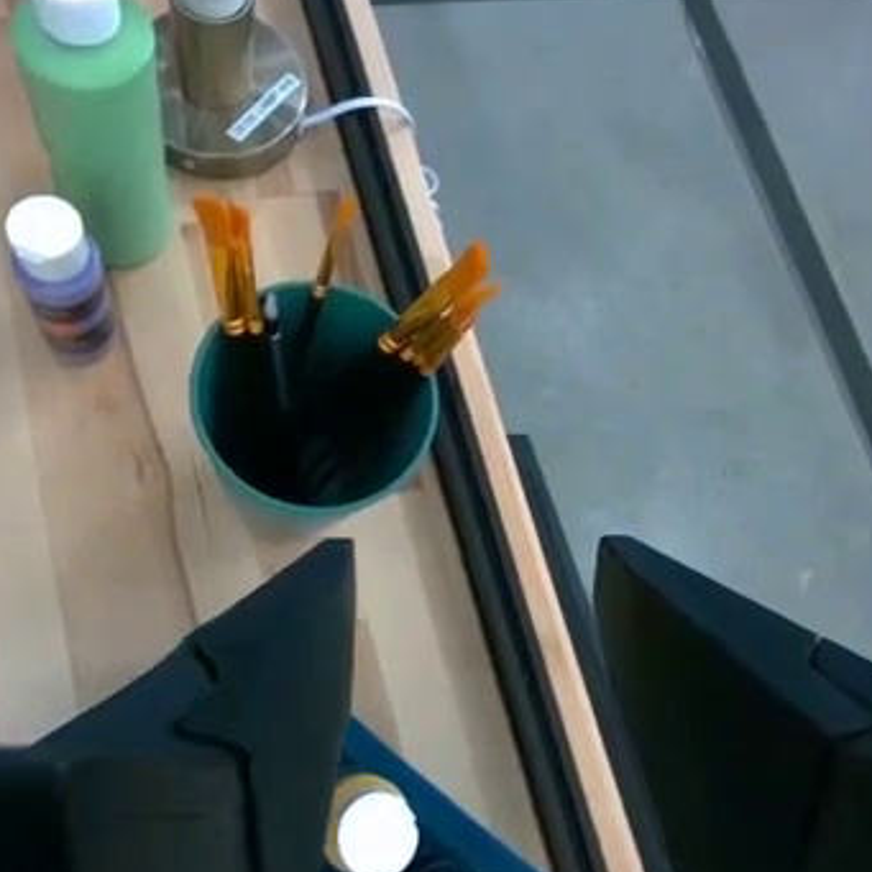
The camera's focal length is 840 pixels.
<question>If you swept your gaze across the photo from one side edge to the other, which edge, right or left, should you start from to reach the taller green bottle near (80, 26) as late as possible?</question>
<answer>right</answer>
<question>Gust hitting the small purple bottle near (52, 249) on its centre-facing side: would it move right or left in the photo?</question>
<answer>left</answer>
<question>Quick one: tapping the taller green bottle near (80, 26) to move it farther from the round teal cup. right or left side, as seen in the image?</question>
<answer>right</answer>
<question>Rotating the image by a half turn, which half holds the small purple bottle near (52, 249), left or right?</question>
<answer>right</answer>
